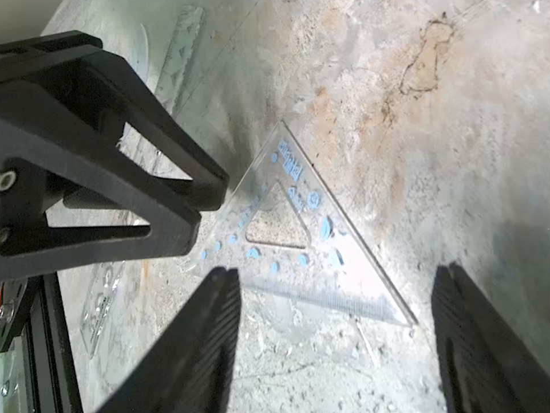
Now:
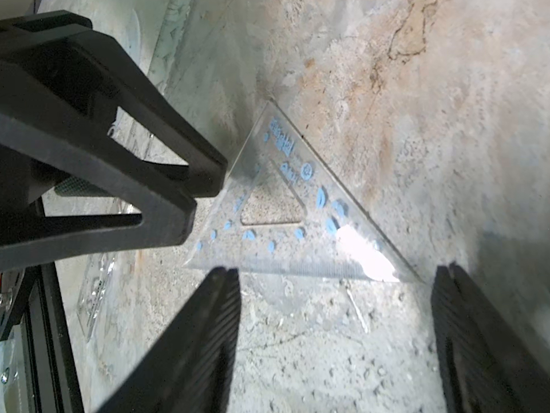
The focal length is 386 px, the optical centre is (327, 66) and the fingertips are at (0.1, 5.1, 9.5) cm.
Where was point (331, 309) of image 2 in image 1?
[340, 341]
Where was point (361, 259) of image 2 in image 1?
[371, 294]
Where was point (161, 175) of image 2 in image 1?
[168, 189]
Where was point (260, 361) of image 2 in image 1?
[267, 389]
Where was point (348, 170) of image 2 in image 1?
[359, 202]
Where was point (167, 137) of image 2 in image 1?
[174, 153]
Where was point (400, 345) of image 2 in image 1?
[411, 382]
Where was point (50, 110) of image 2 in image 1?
[69, 127]
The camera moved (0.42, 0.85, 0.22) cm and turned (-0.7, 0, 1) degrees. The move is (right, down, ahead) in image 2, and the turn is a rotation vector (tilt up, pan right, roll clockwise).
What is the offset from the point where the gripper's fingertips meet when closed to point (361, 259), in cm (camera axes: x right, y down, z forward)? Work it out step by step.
In image 1: (371, 294)
Lens distortion: small, but non-square pixels can throw off triangulation
Depth by eye ≈ 11.7 cm
Right of the camera ≈ 1.0 cm
Down from the camera ≈ 5.5 cm
Offset = (right, down, depth) − fingertips = (1.0, 5.5, 11.7) − (0.1, 5.1, 9.5) = (0.9, 0.4, 2.2) cm
Between the fingers? no
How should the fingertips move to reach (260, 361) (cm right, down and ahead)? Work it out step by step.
In image 1: (267, 389)
Lens distortion: small, but non-square pixels can throw off triangulation
Depth by eye ≈ 13.6 cm
Right of the camera ≈ -2.4 cm
Down from the camera ≈ 9.7 cm
Offset = (right, down, depth) − fingertips = (-2.4, 9.7, 13.6) − (0.1, 5.1, 9.5) = (-2.5, 4.6, 4.1) cm
Between the fingers? no
